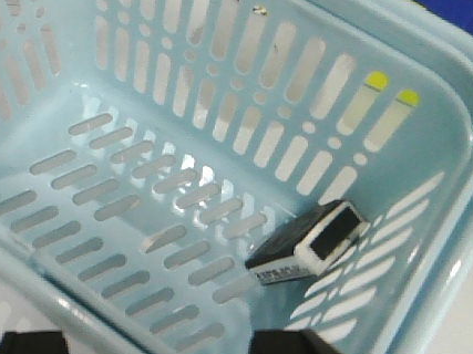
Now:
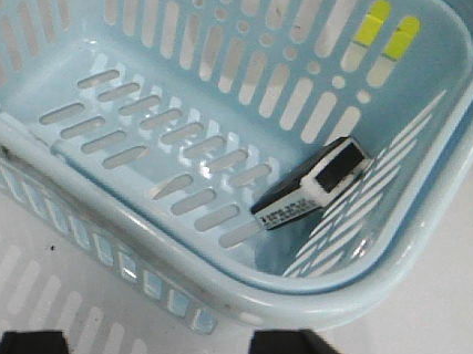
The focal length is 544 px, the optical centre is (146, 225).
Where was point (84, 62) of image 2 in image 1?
[76, 106]
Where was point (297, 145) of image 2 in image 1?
[293, 196]
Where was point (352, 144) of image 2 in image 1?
[348, 208]
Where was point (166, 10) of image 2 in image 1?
[158, 60]
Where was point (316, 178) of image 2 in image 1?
[310, 246]
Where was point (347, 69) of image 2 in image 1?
[343, 131]
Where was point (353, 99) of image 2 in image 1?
[350, 159]
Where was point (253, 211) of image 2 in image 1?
[247, 266]
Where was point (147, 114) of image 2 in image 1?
[140, 161]
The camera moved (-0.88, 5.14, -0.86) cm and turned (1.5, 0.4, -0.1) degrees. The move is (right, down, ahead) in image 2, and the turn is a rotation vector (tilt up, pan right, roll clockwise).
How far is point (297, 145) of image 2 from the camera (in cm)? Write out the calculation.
Match in image 1: (293, 196)
Lens distortion: small
Without the rotation = (293, 196) rotated by (-1.5, -0.4, 0.1) degrees = (289, 211)
Shift in y = 211 - 145 = 66 px
Pixels from centre = 211 - 225 = -14 px
Depth = (focal length * move down - pixels from centre * move ahead) / shift = (544 * 5.14 - (-14) * (-0.86)) / 66 = (2796.16 - 12.04) / 66 = 2784.12 / 66 = 42.2 cm
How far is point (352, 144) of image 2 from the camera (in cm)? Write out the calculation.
Match in image 1: (348, 208)
Lens distortion: small
Without the rotation = (348, 208) rotated by (-1.5, -0.4, 0.1) degrees = (344, 223)
Shift in y = 223 - 144 = 79 px
Pixels from centre = 223 - 225 = -2 px
Depth = (focal length * move down - pixels from centre * move ahead) / shift = (544 * 5.14 - (-2) * (-0.86)) / 79 = (2796.16 - 1.72) / 79 = 2794.44 / 79 = 35.4 cm
